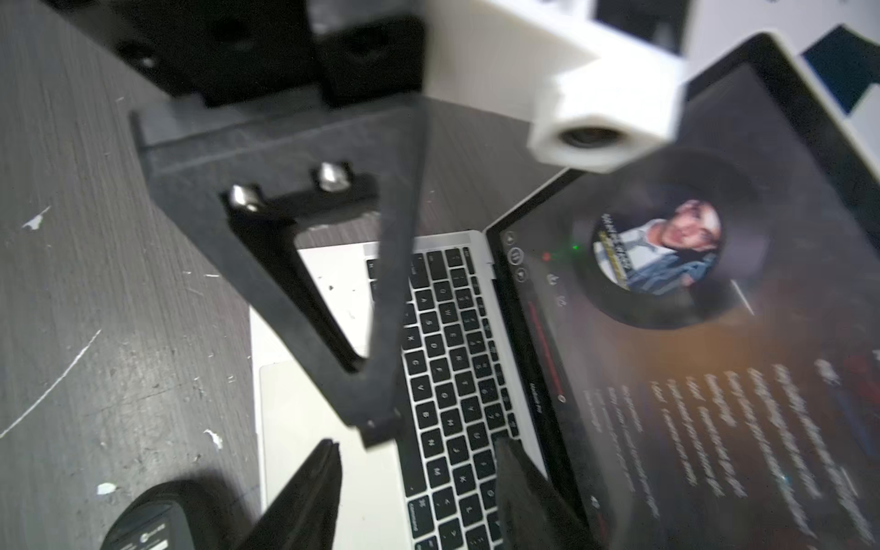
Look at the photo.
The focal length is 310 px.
- remaining TCP advance to the laptop: 0.10 m
- lateral correction for the laptop: right
